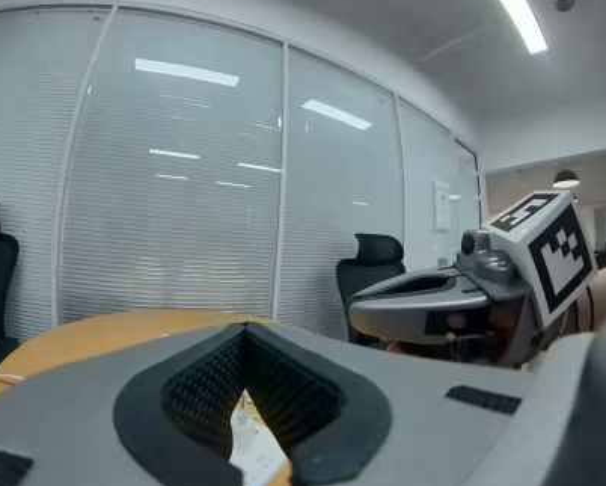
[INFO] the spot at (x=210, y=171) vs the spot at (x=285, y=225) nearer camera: spot at (x=210, y=171)
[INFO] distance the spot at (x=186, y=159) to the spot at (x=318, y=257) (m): 0.896
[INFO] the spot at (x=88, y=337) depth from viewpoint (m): 0.492
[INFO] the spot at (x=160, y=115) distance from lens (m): 0.833
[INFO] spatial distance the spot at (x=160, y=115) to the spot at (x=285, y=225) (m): 0.860
